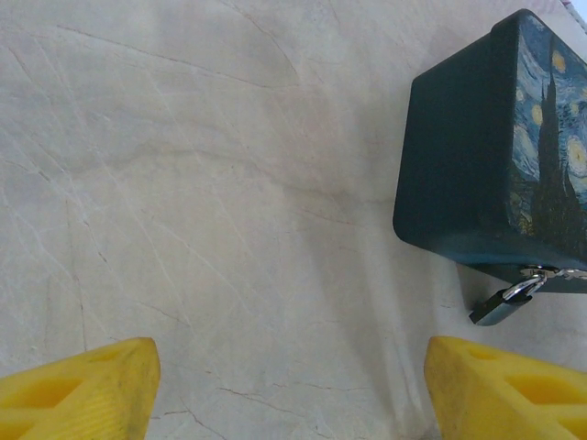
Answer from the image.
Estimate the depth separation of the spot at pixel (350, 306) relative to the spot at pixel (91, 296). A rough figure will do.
Approx. 6 centimetres.
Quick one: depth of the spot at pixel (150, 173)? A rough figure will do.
Approx. 16 centimetres.
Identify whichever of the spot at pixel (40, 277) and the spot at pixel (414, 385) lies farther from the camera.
The spot at pixel (414, 385).
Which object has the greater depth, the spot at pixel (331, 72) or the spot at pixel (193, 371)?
The spot at pixel (331, 72).
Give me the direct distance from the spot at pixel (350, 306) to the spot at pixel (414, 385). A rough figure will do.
Approx. 7 centimetres.
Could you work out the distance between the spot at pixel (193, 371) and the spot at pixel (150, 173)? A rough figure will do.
Approx. 9 centimetres.
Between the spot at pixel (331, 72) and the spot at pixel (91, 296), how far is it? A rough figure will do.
Approx. 18 centimetres.
